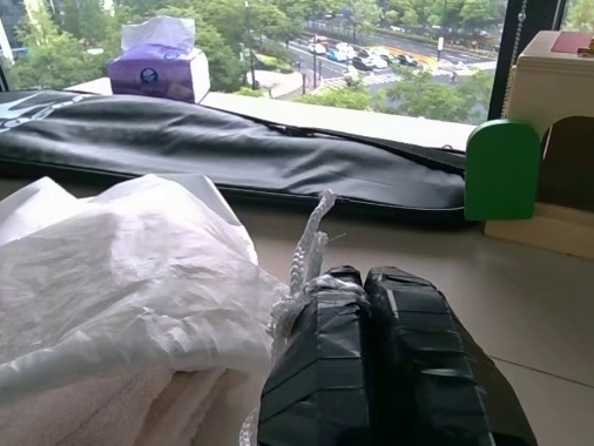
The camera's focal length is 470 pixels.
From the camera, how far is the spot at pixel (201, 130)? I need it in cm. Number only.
48.9
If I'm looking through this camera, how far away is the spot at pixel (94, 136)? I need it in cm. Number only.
49.3
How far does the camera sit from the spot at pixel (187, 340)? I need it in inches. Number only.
5.1
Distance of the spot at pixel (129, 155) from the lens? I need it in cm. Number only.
46.2
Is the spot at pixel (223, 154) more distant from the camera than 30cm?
yes
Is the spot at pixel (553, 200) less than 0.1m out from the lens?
no
